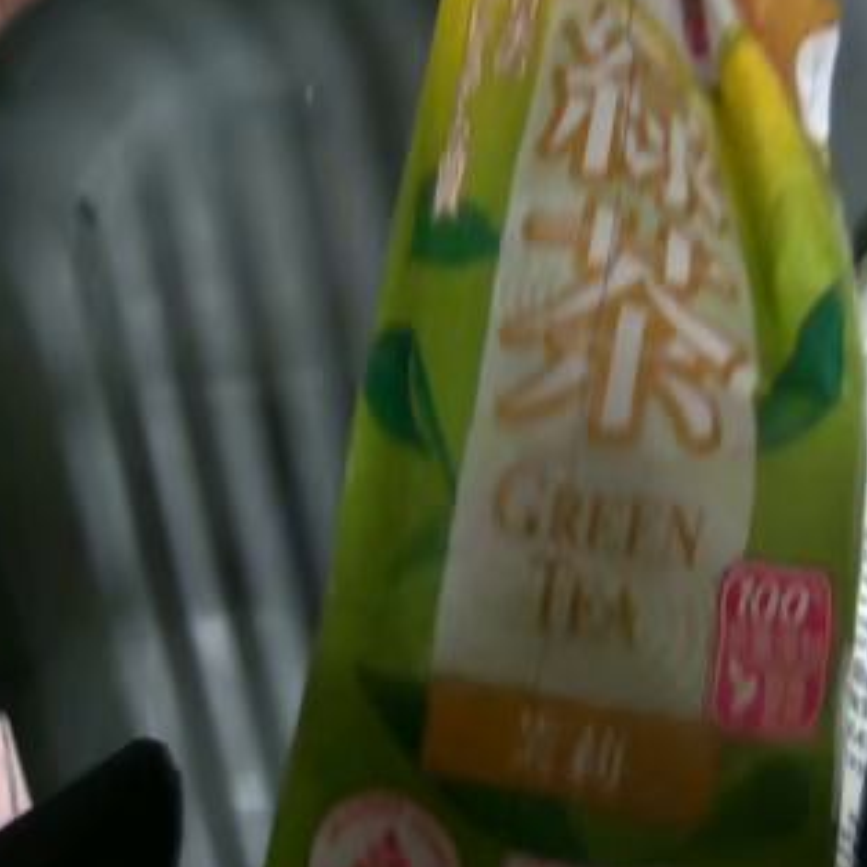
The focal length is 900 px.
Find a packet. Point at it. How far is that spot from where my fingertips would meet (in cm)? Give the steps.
Where the fingertips would meet: pixel (495, 795), depth ≈ 9.5 cm
Packet: pixel (559, 807), depth ≈ 8.0 cm
Ahead = object depth − fingertip depth = 8.0 − 9.5 = -1.5 cm
Right of the fingertips ≈ 0.6 cm
Down from the fingertips ≈ -0.4 cm
Straight-line distance = √(ahead² + right² + down²) = √((-1.5)² + 0.6² + (-0.4)²) = 1.7 cm
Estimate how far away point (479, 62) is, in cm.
9.3
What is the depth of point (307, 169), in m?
0.144
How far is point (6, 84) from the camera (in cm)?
13.0
